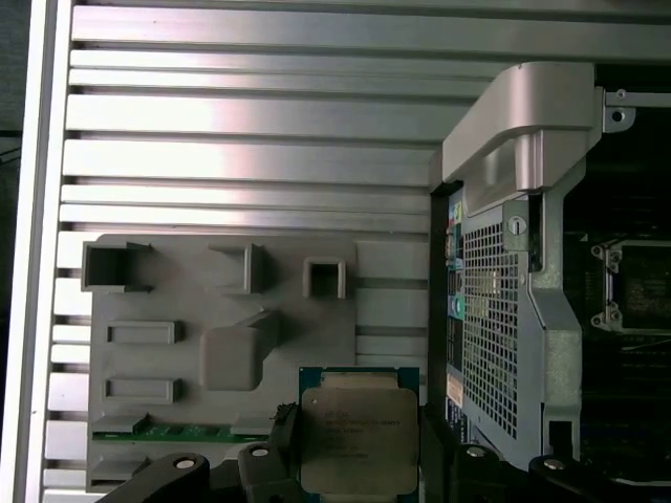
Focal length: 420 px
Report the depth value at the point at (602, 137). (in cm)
18.9 centimetres
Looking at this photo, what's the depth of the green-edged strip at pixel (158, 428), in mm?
329 millimetres
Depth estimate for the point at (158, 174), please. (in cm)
35.4 centimetres
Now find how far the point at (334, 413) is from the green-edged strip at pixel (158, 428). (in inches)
9.4 inches
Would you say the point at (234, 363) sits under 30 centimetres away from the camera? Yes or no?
Yes
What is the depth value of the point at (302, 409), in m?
0.151 metres
